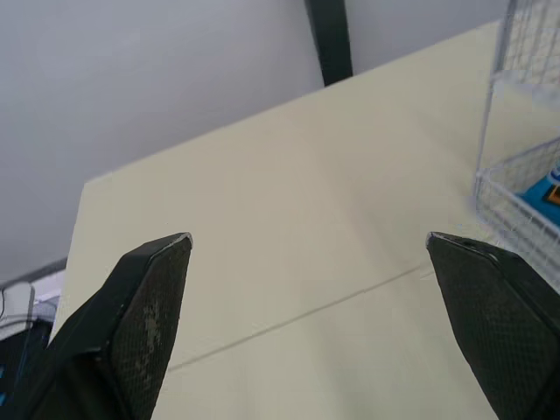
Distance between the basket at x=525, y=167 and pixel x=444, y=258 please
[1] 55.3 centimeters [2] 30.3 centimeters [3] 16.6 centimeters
[2] 30.3 centimeters
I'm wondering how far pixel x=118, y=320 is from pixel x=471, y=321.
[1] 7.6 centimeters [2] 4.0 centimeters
[1] 7.6 centimeters
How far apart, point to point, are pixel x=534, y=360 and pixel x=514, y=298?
1.1 centimeters
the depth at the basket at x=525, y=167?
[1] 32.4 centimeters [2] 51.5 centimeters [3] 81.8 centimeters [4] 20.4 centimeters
[1] 32.4 centimeters
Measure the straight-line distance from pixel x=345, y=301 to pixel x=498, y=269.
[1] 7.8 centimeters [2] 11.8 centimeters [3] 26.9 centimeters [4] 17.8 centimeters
[3] 26.9 centimeters
